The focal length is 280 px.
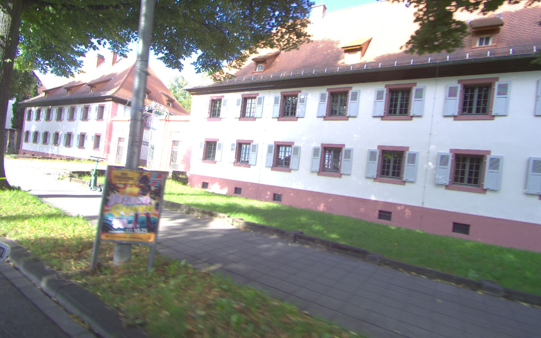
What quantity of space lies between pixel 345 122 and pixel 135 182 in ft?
43.1

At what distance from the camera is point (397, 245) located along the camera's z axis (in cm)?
703

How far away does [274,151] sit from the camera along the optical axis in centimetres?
1716

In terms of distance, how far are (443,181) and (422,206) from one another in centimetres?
137

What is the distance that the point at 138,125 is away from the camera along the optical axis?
137 inches

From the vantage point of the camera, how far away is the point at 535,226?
1070cm

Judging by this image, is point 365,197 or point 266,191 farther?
point 266,191

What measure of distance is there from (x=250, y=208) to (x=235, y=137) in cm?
942

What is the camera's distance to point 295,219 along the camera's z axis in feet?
29.7

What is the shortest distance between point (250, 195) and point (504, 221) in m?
12.6

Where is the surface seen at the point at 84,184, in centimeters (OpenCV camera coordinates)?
(-753, 31, 1120)

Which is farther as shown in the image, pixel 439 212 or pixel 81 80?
pixel 81 80

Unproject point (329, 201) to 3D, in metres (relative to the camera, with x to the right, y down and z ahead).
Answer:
(3.14, 1.29, 15.05)

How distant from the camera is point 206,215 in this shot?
7.61m

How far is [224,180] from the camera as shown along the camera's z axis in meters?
19.1

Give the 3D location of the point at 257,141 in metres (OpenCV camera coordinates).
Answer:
(-0.94, -2.17, 17.92)

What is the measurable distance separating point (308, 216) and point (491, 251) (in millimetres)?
5450

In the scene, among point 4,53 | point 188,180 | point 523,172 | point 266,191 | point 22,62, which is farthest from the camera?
point 188,180

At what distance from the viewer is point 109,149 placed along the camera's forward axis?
91.0ft

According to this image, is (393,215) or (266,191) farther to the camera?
(266,191)

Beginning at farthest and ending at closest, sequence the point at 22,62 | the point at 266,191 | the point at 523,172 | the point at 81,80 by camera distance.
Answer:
the point at 81,80 → the point at 266,191 → the point at 22,62 → the point at 523,172

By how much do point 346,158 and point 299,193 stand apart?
330cm

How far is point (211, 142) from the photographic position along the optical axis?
2056 centimetres
